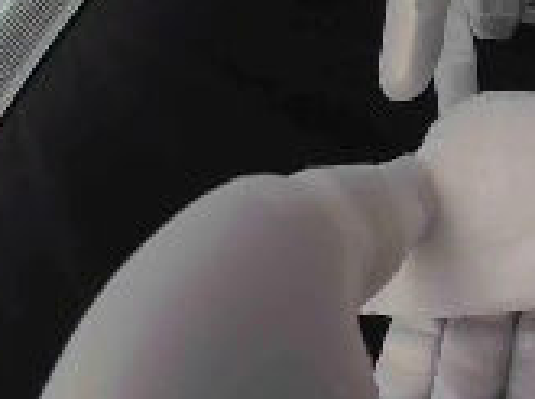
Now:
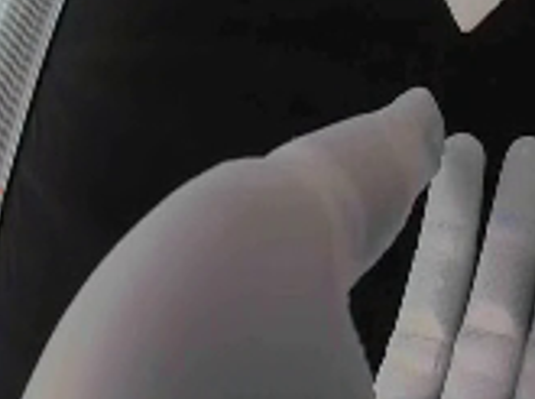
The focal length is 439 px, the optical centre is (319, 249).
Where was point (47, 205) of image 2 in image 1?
[30, 160]
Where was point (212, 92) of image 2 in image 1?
[215, 134]
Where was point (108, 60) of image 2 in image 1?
[130, 51]
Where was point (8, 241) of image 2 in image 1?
out of view
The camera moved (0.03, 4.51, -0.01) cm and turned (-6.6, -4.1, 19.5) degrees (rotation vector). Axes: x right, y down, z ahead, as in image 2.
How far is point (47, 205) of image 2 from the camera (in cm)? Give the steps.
In image 1: (30, 160)
Lens distortion: too large to triangulate
Depth ~ 111.6 cm
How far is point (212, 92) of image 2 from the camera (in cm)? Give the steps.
In image 1: (215, 134)
Lens distortion: too large to triangulate
Depth ~ 91.3 cm
